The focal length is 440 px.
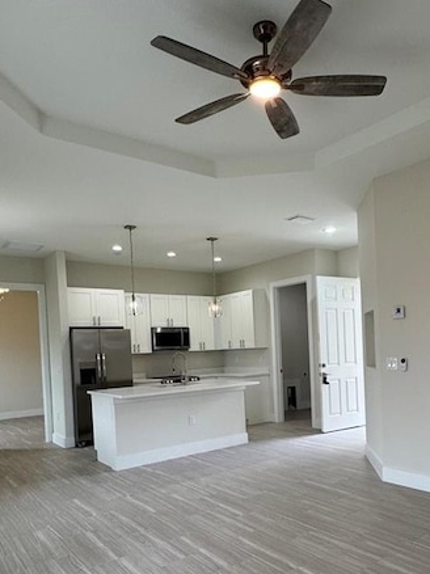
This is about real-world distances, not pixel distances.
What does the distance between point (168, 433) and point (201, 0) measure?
4.58m

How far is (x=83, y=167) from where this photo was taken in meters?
4.06

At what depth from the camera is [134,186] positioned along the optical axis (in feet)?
14.8

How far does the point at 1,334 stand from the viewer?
1013cm

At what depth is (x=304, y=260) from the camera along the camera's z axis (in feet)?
24.3

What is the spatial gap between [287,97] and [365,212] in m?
2.18

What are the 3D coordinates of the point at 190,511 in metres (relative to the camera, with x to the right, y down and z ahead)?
(-0.21, 1.96, 3.56)

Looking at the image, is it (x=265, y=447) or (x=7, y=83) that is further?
(x=265, y=447)

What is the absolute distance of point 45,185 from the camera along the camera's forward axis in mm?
4442

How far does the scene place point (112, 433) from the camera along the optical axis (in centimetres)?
524

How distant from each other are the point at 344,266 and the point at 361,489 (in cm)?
443

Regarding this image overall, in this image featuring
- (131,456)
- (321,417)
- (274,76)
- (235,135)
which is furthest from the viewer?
(321,417)

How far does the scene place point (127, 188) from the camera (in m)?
4.55

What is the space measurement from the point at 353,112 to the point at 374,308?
2072mm

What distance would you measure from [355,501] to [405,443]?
0.79 m

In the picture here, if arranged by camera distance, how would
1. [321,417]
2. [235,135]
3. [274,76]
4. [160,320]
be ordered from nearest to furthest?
1. [274,76]
2. [235,135]
3. [321,417]
4. [160,320]

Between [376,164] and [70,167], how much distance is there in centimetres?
268

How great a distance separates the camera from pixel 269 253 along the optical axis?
7724 millimetres

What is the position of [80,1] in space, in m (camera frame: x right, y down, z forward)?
(-0.63, -1.33, 2.43)

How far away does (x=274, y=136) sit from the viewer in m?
3.84

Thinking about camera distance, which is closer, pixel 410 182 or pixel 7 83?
pixel 7 83

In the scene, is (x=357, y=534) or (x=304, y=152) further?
(x=304, y=152)

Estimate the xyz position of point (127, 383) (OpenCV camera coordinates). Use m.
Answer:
(-1.41, 1.64, 7.18)
